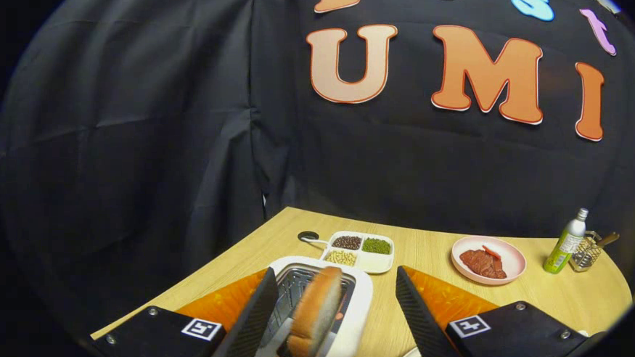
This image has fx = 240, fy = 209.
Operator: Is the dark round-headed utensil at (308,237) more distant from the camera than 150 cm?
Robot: No
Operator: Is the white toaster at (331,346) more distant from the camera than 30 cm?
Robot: No
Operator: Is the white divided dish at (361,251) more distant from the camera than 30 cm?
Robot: Yes
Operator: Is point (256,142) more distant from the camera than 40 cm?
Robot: Yes
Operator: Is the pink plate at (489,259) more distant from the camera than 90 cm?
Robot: No
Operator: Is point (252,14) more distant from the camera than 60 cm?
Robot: Yes
